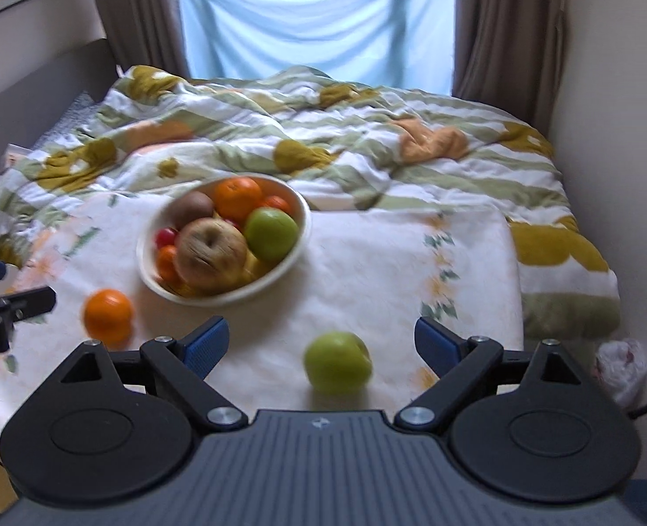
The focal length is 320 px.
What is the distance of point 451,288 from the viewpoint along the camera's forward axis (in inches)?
12.15

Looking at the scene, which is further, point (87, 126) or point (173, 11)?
point (173, 11)

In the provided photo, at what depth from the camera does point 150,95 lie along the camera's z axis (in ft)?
3.064

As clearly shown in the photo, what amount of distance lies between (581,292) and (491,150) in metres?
0.537

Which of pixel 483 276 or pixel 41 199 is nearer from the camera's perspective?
pixel 483 276

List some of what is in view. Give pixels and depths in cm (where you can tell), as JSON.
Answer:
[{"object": "orange", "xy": [108, 316], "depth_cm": 25.7}, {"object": "bowl", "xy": [304, 218], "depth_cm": 33.6}, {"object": "white plastic bag", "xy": [623, 368]}, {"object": "loose green apple", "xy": [337, 363], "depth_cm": 22.4}]

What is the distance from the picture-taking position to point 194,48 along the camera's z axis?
1.302 metres

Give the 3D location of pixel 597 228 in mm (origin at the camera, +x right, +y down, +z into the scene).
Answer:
(769, -81, 679)

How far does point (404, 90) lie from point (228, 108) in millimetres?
651

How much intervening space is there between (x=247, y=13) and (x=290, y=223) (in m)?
1.437

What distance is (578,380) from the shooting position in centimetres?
6.3

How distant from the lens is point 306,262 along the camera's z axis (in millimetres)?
342

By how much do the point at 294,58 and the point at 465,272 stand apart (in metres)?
1.408

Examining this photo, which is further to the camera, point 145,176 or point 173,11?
point 173,11

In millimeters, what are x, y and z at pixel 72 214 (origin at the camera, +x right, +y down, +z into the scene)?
(-416, -73, 422)

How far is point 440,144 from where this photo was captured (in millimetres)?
786

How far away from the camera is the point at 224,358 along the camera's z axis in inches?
10.72

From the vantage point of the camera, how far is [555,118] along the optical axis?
915mm
